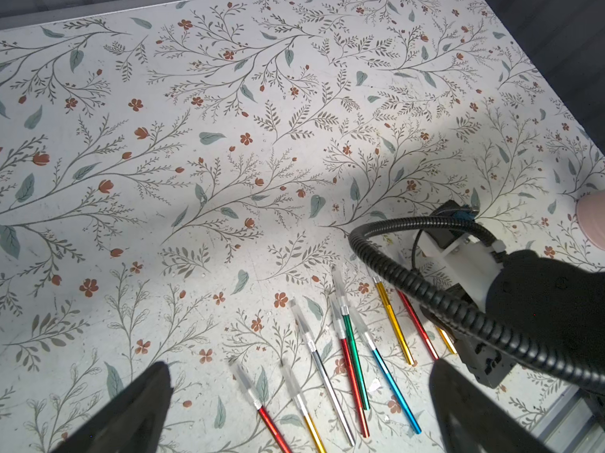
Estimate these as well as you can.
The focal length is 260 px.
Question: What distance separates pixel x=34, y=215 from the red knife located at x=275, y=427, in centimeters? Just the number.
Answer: 32

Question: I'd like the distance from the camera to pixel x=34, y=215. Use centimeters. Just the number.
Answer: 27

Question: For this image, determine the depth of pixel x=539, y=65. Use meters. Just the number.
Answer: 0.57

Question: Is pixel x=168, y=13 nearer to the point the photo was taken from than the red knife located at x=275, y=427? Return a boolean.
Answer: False

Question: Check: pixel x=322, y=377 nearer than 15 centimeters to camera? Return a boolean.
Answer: False

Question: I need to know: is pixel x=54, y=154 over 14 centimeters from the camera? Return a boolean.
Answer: True

